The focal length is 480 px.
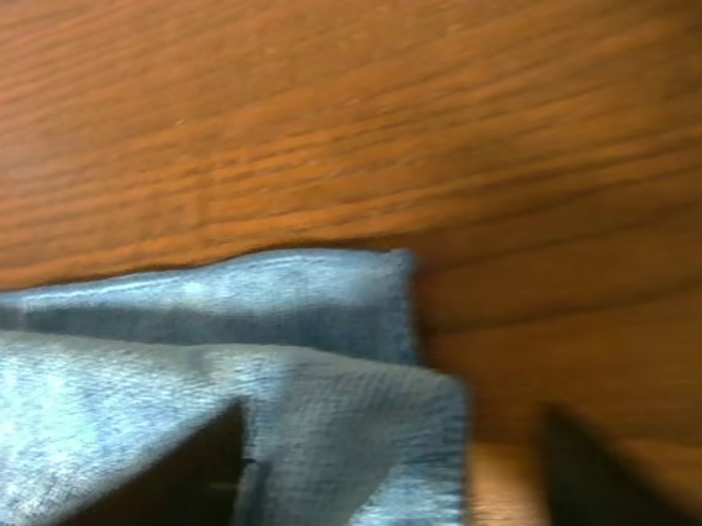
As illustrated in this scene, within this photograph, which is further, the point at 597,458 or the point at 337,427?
the point at 337,427

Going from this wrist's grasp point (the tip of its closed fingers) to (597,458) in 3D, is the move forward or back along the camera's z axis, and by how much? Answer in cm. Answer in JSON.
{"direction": "back", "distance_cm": 2.7}

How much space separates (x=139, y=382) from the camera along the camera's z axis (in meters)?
0.15

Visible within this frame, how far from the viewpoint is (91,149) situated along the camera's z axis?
7.06 inches

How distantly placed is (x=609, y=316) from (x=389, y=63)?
9.3 cm

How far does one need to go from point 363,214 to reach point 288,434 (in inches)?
2.44

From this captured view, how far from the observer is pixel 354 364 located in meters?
0.12

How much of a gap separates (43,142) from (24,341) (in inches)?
2.95

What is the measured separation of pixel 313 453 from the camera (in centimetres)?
11.7

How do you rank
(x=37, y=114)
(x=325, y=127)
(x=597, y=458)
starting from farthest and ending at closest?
(x=37, y=114), (x=325, y=127), (x=597, y=458)

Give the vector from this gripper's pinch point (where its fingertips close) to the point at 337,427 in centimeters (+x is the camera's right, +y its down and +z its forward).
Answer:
(-1.1, 0.6, 2.1)

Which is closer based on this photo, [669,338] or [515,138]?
[669,338]

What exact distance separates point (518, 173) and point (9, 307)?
0.18 meters

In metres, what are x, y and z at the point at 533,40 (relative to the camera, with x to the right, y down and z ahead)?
(0.050, -0.061, 0.125)

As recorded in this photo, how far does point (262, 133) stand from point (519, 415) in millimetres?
112

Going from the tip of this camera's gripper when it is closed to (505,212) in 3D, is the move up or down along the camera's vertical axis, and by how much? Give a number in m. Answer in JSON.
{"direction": "up", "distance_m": 0.048}

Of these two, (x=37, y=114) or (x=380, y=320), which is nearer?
(x=380, y=320)

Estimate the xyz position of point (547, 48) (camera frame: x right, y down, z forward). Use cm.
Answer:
(5.3, -5.8, 12.3)

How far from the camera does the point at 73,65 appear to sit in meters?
0.19

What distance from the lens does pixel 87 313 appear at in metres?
0.17

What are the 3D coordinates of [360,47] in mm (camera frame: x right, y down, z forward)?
(3, -66, 145)

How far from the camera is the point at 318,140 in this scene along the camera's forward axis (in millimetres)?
145

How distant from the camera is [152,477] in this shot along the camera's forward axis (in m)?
0.07

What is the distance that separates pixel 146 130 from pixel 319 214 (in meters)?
0.08

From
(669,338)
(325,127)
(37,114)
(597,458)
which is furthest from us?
(37,114)

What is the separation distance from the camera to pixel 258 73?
0.516 ft

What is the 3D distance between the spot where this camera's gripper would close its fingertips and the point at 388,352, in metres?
0.03
